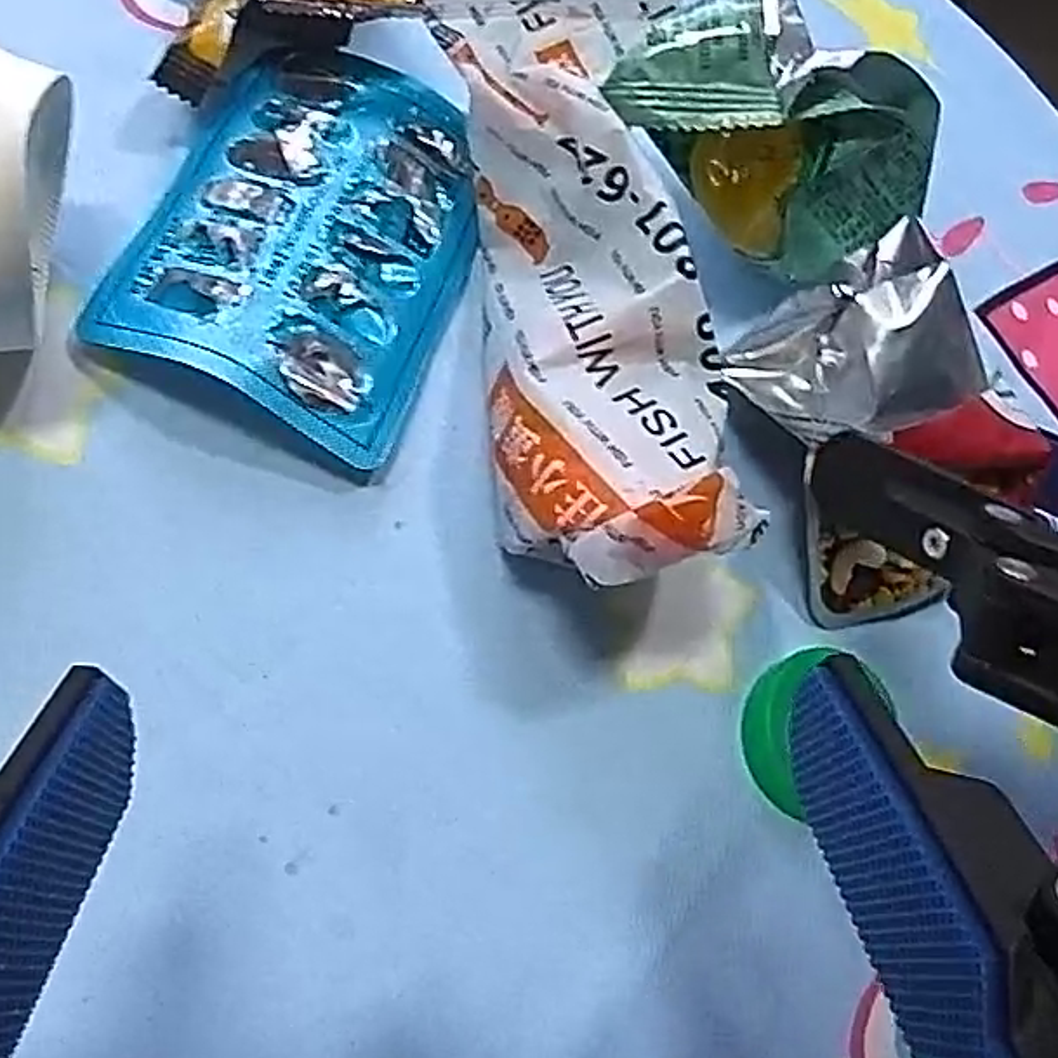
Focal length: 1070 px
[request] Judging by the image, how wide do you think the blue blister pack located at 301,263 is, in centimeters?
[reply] Around 6.6 cm across.
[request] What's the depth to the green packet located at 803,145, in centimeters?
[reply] 21.6 cm or so.
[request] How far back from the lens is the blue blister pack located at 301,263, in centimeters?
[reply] 21.0 cm, roughly.
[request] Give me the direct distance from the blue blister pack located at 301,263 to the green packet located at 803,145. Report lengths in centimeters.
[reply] 10.8 cm or so.
